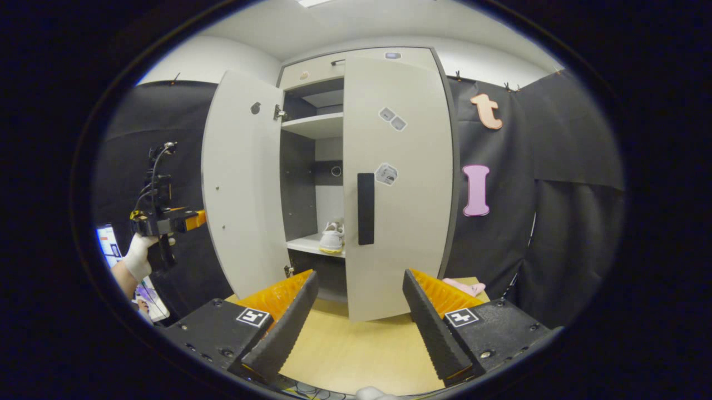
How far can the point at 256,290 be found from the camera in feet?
1.26

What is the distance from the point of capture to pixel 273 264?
1.562 ft

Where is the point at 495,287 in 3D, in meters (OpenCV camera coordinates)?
(0.964, 0.664, 0.825)

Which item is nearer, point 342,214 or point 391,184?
point 391,184

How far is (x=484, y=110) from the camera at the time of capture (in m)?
0.73

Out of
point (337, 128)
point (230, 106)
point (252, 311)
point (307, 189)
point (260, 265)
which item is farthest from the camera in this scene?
point (307, 189)

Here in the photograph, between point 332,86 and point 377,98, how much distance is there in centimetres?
26.8

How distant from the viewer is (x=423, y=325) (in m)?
0.08

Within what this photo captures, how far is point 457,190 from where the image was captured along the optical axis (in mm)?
368

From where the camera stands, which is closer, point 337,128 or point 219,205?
point 219,205

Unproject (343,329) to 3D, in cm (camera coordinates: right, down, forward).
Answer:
(-5.0, 51.0, 48.6)

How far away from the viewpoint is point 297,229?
2.082 feet

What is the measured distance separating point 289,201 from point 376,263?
0.38m

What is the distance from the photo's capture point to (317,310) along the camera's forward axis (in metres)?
0.58

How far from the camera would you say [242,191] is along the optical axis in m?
0.37

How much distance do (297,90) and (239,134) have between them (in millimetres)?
295

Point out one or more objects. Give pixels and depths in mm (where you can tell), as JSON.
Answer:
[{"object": "pink cloth", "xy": [464, 287], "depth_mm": 617}, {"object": "shoe cabinet", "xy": [356, 58]}, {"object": "white shoe", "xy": [332, 238], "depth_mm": 503}]

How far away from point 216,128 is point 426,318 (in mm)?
467
